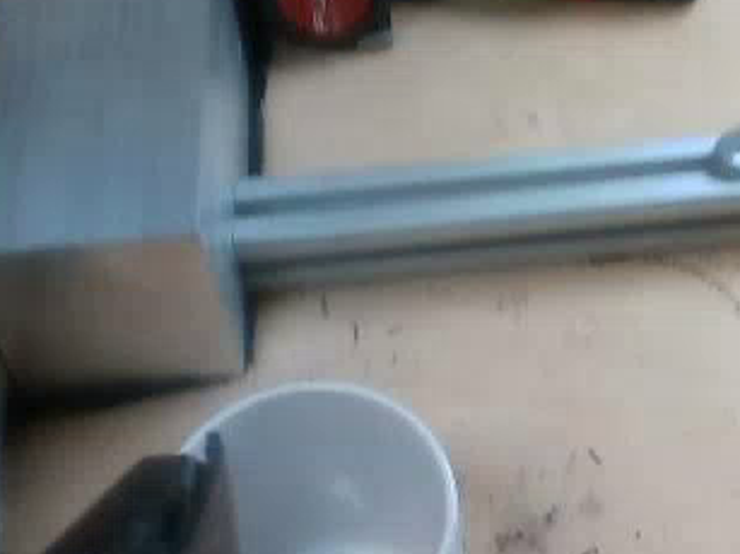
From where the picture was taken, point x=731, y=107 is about 0.59 m away.
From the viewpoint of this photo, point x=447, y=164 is 0.55 m away.
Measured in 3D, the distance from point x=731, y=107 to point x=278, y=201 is 0.19 m.
